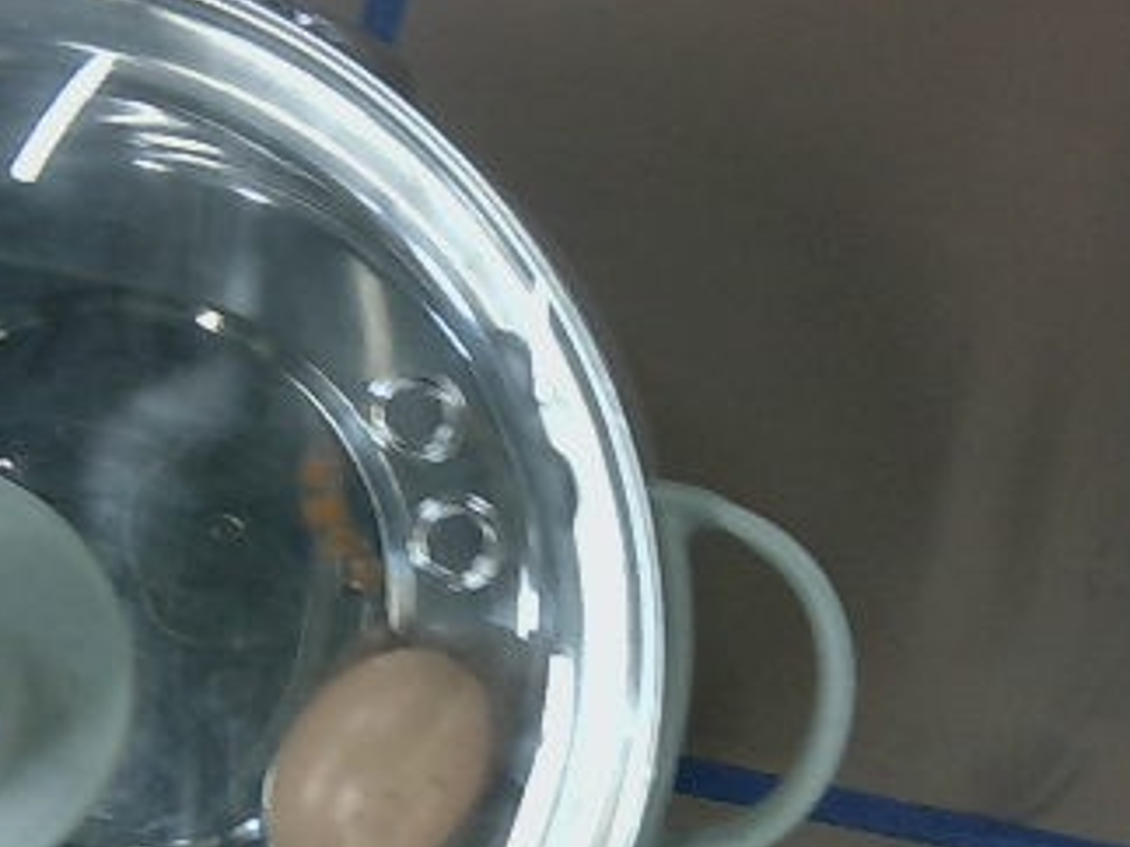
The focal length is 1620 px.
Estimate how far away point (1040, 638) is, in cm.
40.3
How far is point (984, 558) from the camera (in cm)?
40.1
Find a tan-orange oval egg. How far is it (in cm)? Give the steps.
Position in the image: (376, 775)
Opposite edges: (302, 711), (452, 831)
Span in the image = √((452 − 302)² + (831 − 711)²) = 192 px
Real span ≈ 4.0 cm
Depth = focal length × real span ÷ span in the image = 1620 × 4.0 ÷ 192 = 33.8 cm
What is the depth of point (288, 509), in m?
0.35
